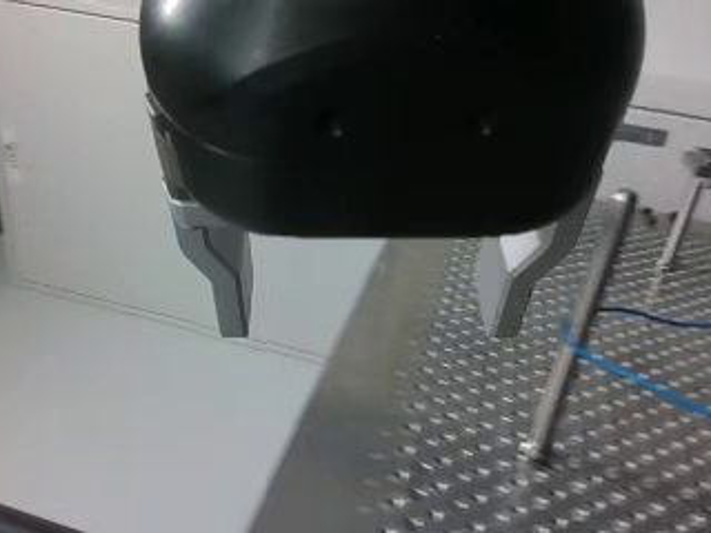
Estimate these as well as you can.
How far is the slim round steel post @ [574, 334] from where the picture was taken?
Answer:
34 cm
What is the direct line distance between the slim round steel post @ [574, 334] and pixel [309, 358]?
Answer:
124 cm
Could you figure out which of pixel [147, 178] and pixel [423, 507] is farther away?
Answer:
pixel [147, 178]
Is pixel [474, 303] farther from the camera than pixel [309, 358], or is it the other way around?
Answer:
pixel [309, 358]
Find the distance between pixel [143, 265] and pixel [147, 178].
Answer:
22 cm
